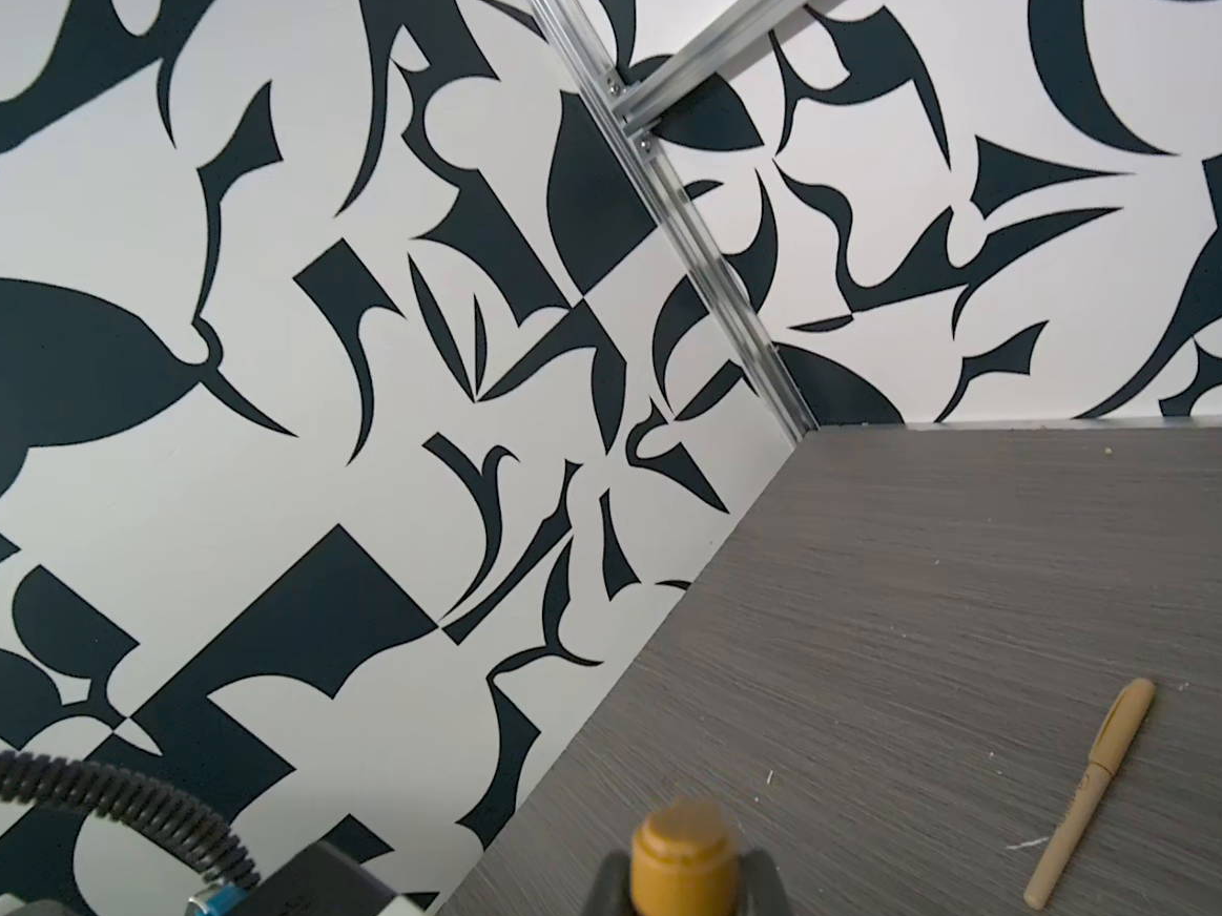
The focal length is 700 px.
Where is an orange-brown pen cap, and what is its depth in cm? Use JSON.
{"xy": [1132, 705], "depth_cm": 40.2}
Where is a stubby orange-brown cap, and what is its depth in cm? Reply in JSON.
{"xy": [683, 846], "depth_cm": 7.9}
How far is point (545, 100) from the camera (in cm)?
73.4
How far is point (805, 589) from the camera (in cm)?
66.1
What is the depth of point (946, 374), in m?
0.716
